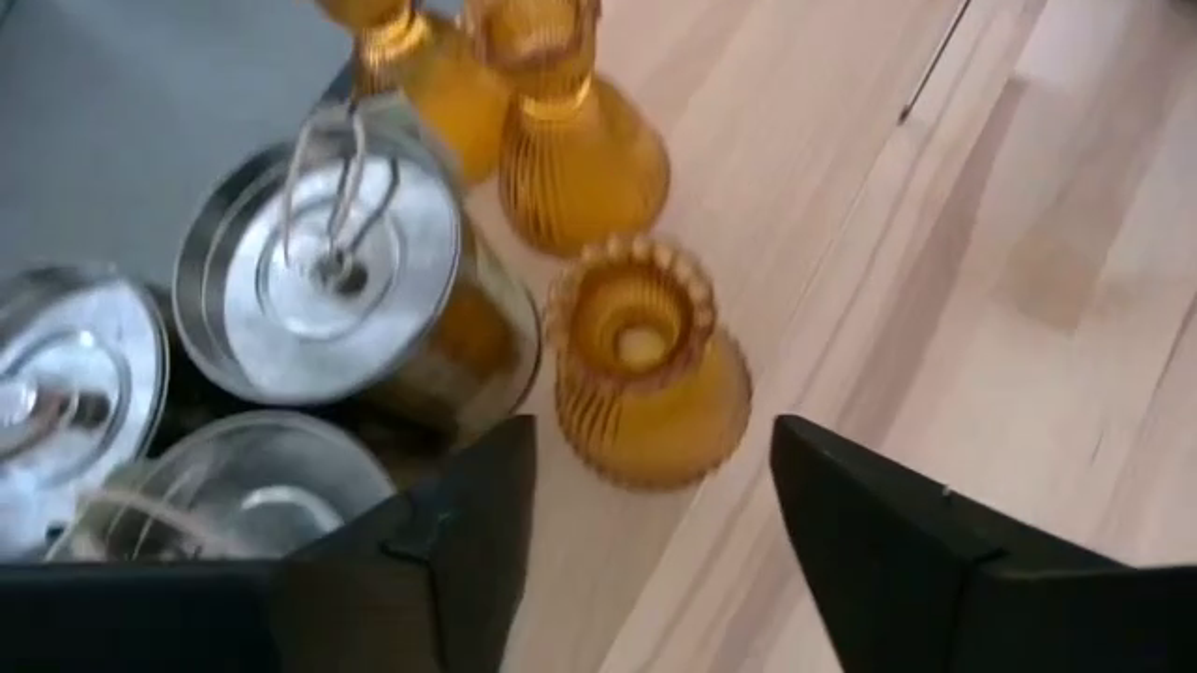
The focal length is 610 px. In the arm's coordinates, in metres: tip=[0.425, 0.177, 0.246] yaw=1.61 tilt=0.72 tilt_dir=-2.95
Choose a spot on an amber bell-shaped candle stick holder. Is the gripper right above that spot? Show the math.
Amber bell-shaped candle stick holder: pixel (655, 382)
Going straight down, the gripper lands at: (676, 506)
Gap right in the picture ≈ -0.001 m
Gap up in the picture ≈ 0.022 m
Picture right, in the arm's axes = (cos(yaw), sin(yaw)) = (cos(1.61), sin(1.61)) = (-0.039, 0.999)
Picture up, in the arm's axes = (-sin(yaw), cos(yaw)) = (-0.999, -0.039)
Move = gap right · picture right + gap up · picture up = -0.001 · (-0.039, 0.999) + 0.022 · (-0.999, -0.039) = (-0.022, -0.002) m
Goal = tip + move = (0.425, 0.177) + (-0.022, -0.002) = (0.403, 0.175) m
Length of the move = √((-0.022)² + (-0.002)²) = 0.022 m
Lined up (within 0.02 m)? 0.022 ≥ 0.02, so no
